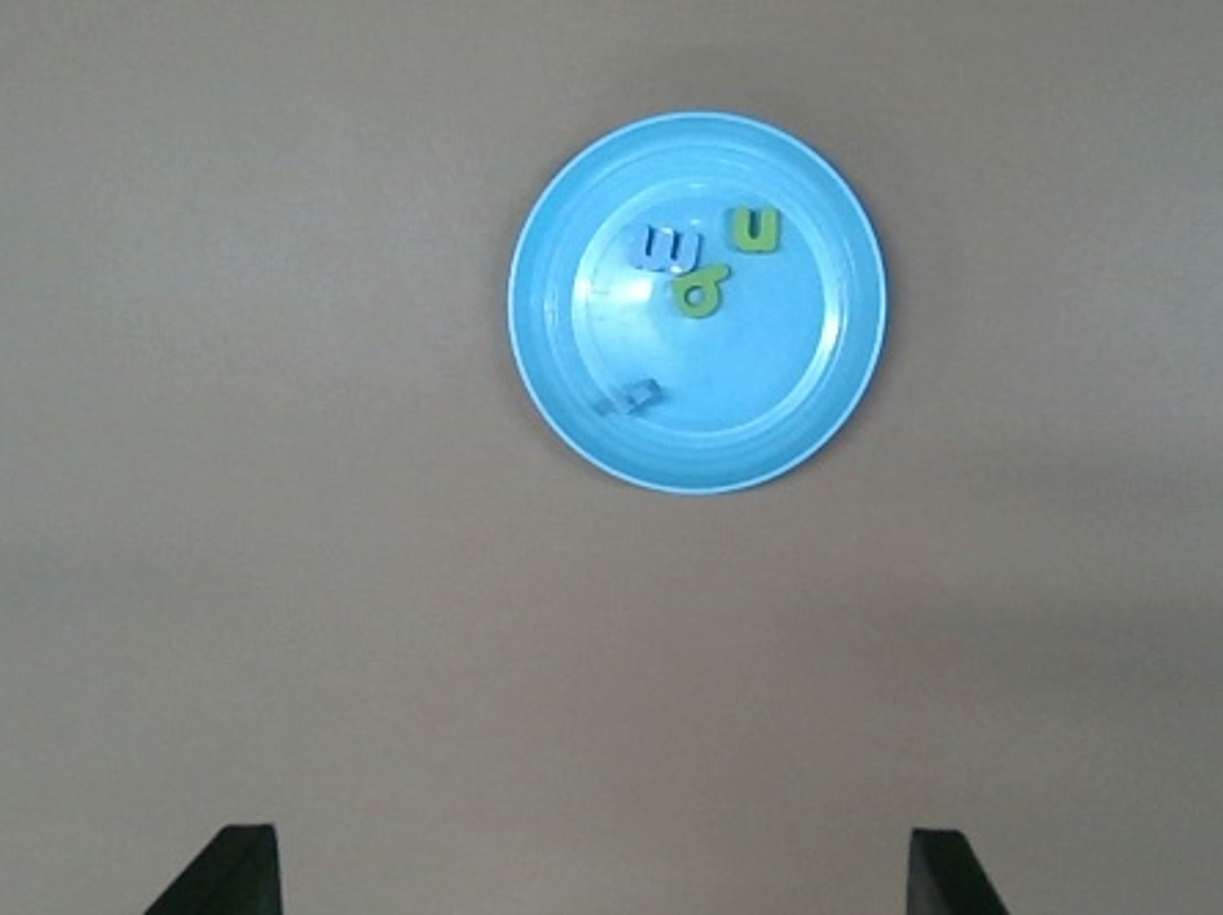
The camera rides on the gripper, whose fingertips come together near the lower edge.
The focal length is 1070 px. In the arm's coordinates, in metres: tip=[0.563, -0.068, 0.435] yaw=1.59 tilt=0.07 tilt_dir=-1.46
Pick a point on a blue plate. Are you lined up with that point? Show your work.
Blue plate: pixel (696, 270)
Spot straight below the gripper: (699, 523)
Error right in the image ≈ 0.002 m
Error up in the image ≈ 0.139 m
Image right, in the arm's axes = (cos(yaw), sin(yaw)) = (cos(1.59), sin(1.59)) = (-0.019, 1.000)
Image up, in the arm's axes = (-sin(yaw), cos(yaw)) = (-1.000, -0.019)
Move = error right · image right + error up · image up = 0.002 · (-0.019, 1.000) + 0.139 · (-1.000, -0.019) = (-0.139, -0.001) m
New position = tip + move = (0.563, -0.068) + (-0.139, -0.001) = (0.424, -0.069) m
Length of the move = √((-0.139)² + (-0.001)²) = 0.139 m
Lined up (within 0.02 m)? 0.139 ≥ 0.02, so no
